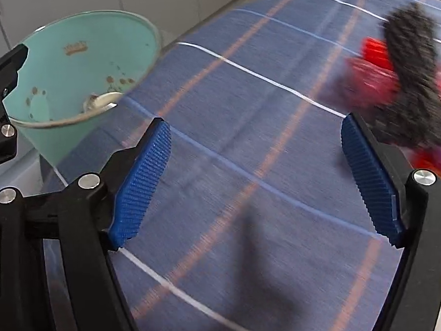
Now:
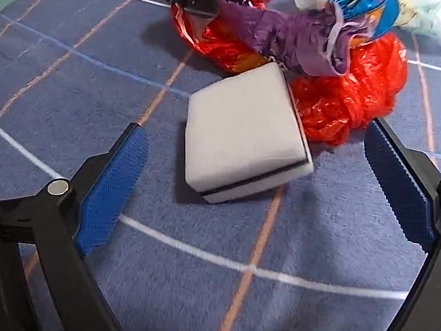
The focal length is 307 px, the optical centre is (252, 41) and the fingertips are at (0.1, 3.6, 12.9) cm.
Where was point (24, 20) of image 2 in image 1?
[171, 118]
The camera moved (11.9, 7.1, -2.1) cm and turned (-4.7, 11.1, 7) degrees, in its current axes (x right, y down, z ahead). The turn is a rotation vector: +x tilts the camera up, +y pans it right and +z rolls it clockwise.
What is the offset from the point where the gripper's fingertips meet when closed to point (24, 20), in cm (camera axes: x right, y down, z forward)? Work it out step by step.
In image 1: (171, 118)
Lens distortion: too large to triangulate
Depth ~ 23.4 cm
Right of the camera ~ -21.8 cm
Down from the camera ~ -2.0 cm
Offset = (right, down, depth) - fingertips = (-21.8, -2.0, 23.4) - (0.1, 3.6, 12.9) = (-21.9, -5.6, 10.5) cm
Is that point where the fingertips would close? no
